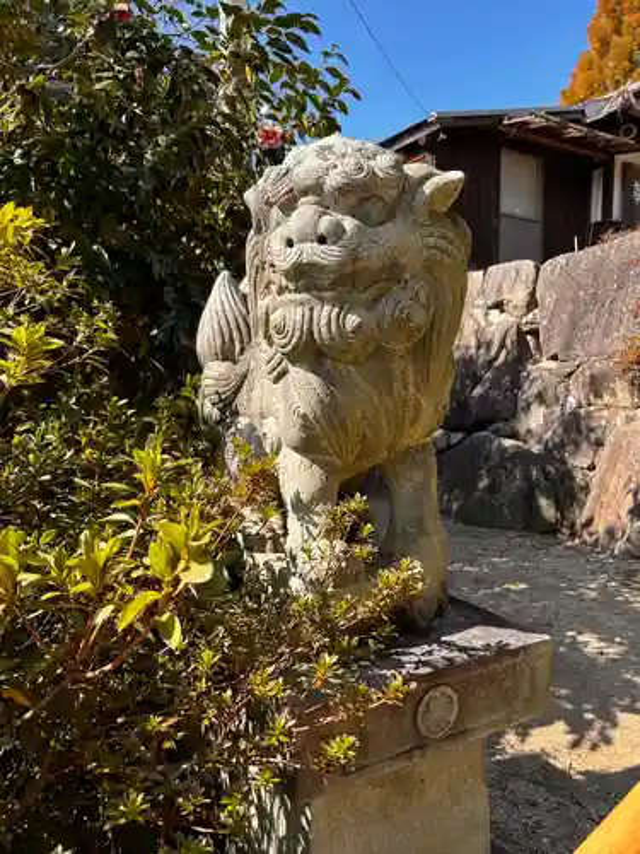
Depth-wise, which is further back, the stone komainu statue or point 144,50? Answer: It would be point 144,50.
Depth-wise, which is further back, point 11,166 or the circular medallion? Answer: It would be point 11,166.
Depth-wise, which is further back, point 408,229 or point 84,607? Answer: It would be point 408,229.
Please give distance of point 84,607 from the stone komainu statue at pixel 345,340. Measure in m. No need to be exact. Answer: About 0.6 meters, straight-line.
